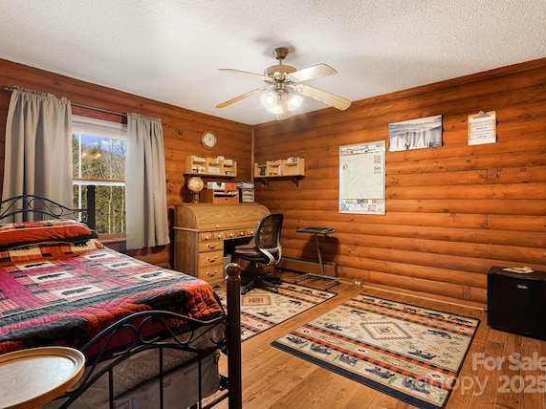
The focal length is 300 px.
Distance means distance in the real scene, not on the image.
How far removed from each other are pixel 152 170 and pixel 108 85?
3.53ft

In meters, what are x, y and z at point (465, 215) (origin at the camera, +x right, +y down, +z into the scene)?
(2.07, 0.12, 3.32)

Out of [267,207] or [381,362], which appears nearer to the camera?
[381,362]

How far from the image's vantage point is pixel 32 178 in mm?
2855

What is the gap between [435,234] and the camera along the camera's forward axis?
11.5 feet

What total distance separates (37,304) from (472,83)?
4.10 m

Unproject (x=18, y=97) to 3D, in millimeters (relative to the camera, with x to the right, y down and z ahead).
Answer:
(-2417, -1013, 2805)

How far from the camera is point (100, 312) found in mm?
1213

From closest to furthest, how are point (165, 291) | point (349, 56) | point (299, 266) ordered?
1. point (165, 291)
2. point (349, 56)
3. point (299, 266)

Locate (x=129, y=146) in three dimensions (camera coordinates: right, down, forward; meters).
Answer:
(-1.75, -0.71, 3.64)

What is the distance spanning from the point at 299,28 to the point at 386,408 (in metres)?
2.60

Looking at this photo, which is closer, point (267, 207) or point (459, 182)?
point (459, 182)

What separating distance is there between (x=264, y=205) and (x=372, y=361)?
3.22 m

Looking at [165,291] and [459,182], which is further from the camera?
[459,182]

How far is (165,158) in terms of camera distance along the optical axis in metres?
4.11

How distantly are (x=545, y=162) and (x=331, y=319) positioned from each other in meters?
2.49

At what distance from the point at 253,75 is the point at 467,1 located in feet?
4.98

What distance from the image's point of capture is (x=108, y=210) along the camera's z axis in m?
3.71

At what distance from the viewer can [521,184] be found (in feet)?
9.88

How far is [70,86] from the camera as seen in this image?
3210mm

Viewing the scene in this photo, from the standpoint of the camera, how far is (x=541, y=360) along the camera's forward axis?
2.23 meters

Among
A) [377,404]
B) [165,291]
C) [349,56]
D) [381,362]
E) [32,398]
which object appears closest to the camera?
[32,398]

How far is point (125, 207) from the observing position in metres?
3.70
